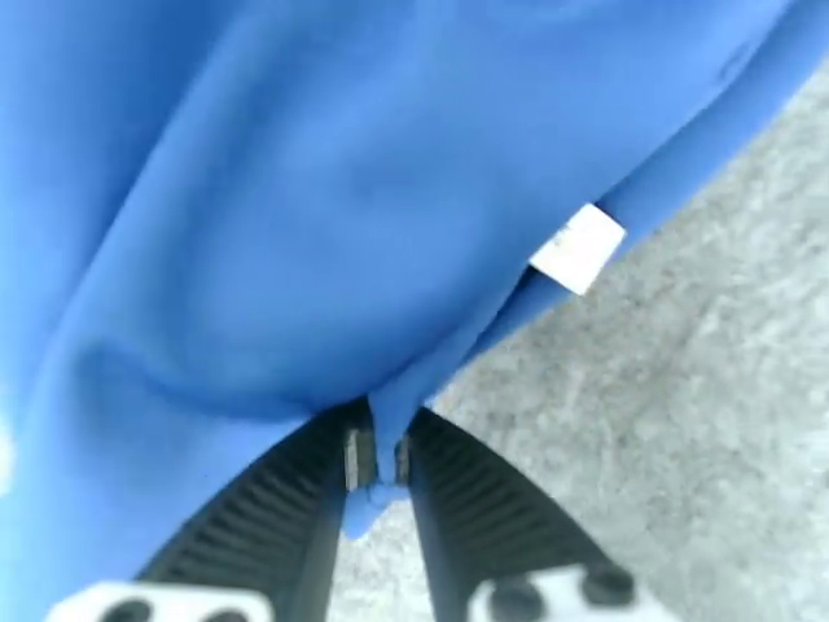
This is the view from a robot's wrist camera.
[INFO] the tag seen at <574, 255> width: 0.6 inches
